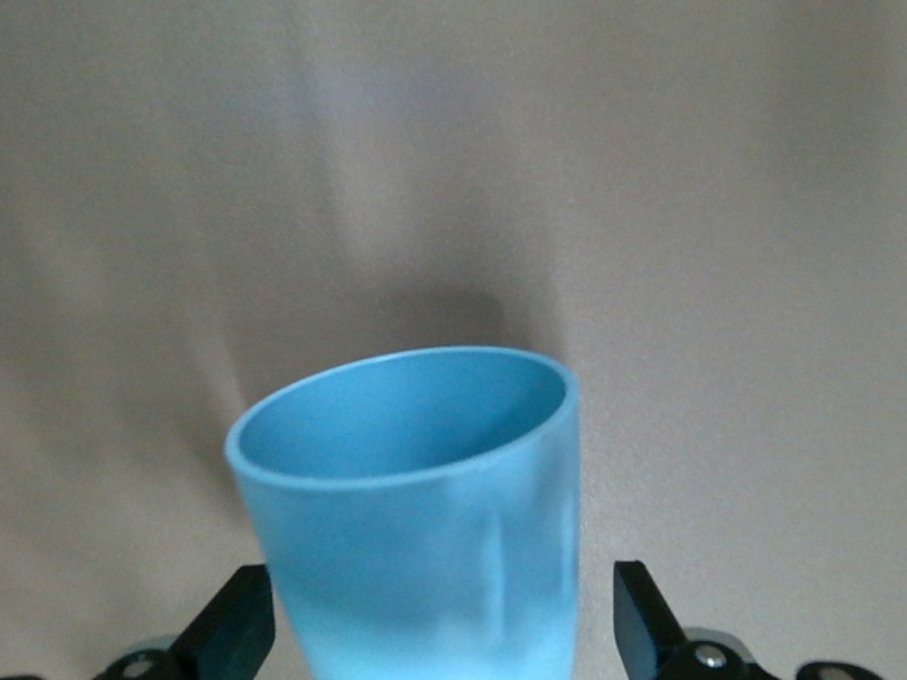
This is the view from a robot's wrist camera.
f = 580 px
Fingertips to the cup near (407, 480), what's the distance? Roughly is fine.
0.07 m
